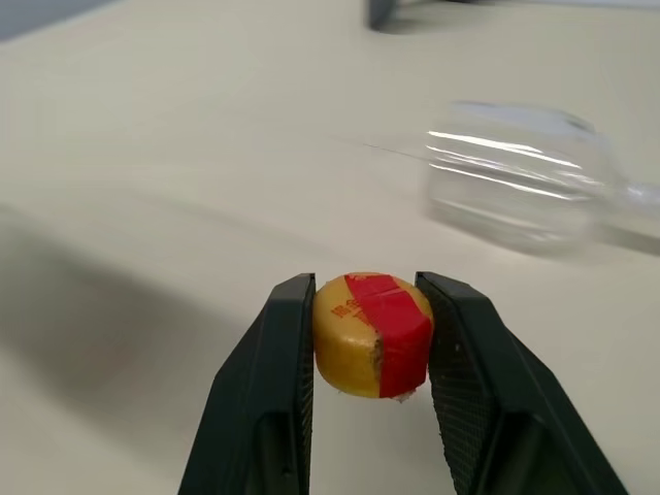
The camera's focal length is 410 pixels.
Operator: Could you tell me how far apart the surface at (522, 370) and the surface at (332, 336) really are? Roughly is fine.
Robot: 33 mm
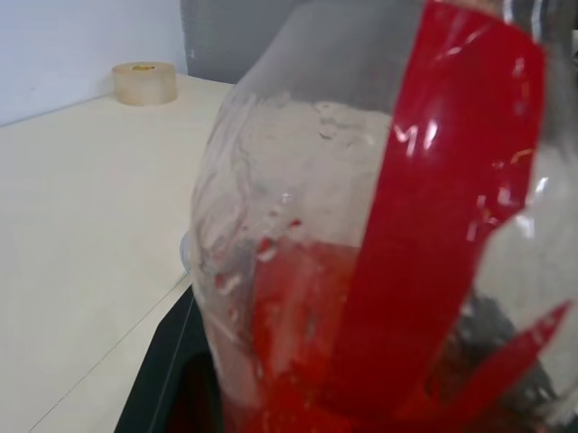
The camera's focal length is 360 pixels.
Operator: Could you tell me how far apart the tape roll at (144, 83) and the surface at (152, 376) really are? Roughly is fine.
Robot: 624 mm
